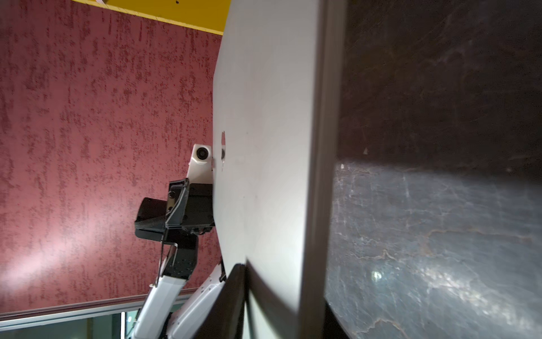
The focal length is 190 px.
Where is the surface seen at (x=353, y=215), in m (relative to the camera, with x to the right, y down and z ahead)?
(0.121, 0.065, 0.268)

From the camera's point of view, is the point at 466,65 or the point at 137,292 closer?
the point at 466,65

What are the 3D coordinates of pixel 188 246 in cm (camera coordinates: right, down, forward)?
(-16.1, 15.3, 38.6)

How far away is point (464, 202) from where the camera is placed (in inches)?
5.99

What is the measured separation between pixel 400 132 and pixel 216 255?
2.540 feet

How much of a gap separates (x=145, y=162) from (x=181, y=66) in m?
0.352

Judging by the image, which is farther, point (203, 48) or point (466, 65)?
point (203, 48)

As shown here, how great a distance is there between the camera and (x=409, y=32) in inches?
7.87

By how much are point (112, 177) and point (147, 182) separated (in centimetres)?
10.8

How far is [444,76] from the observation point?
0.168 metres

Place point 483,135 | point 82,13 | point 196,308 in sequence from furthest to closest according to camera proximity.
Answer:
1. point 82,13
2. point 196,308
3. point 483,135

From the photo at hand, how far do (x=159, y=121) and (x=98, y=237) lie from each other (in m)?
0.430

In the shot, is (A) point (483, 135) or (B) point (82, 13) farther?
(B) point (82, 13)

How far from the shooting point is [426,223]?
17.8 centimetres

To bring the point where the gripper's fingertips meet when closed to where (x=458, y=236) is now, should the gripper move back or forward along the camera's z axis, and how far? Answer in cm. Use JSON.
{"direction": "forward", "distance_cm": 6.0}

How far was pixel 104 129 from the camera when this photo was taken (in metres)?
0.643

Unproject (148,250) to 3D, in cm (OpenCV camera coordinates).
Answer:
(-44.3, 29.2, 70.3)

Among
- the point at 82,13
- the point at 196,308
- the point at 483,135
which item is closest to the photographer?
the point at 483,135

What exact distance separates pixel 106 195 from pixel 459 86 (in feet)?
2.913

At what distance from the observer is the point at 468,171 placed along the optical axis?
151mm

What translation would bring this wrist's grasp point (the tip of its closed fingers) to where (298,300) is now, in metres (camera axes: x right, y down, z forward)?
(0.008, -0.017, -0.044)

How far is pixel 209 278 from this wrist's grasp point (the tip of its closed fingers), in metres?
0.437

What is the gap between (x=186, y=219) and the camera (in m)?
0.301

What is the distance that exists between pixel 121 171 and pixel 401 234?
802 millimetres

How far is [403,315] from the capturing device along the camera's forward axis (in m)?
0.195

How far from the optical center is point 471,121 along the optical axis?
0.491ft

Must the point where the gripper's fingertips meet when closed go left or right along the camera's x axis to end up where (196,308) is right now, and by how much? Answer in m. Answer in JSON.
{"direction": "left", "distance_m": 0.163}
